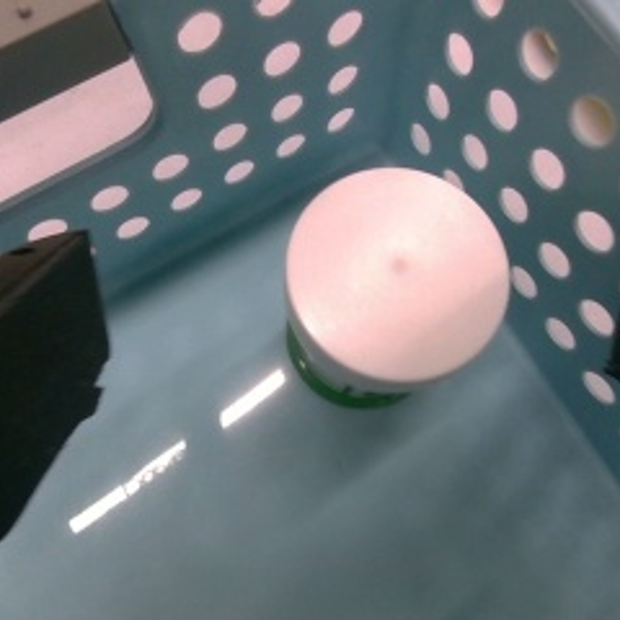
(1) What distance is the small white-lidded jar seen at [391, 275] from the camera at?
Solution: The depth is 100 millimeters.
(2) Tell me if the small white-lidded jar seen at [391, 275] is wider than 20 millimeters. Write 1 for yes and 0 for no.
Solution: 1
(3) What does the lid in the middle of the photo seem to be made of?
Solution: Pale, smooth plastic
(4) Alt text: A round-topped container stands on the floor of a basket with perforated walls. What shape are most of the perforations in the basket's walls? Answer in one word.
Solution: Round
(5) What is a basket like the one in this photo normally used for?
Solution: It is normally used for storing or carrying things.
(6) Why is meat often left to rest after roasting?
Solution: Resting helps the meat keep more of its juices when it is cut.
